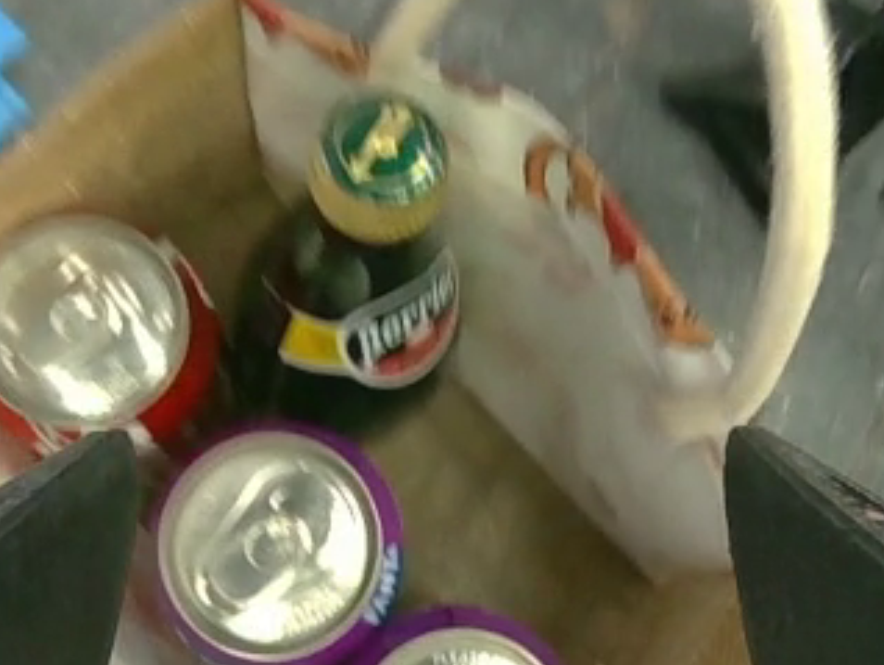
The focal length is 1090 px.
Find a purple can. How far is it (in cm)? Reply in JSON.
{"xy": [279, 518], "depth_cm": 26.6}
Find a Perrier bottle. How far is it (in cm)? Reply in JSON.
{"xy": [348, 296], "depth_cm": 25.7}
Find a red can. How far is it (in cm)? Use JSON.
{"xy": [95, 329], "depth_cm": 27.1}
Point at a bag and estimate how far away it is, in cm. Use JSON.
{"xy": [557, 477], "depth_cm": 37.3}
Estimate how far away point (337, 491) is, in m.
0.269
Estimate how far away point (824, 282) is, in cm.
41.5
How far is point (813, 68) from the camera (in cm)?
17.0
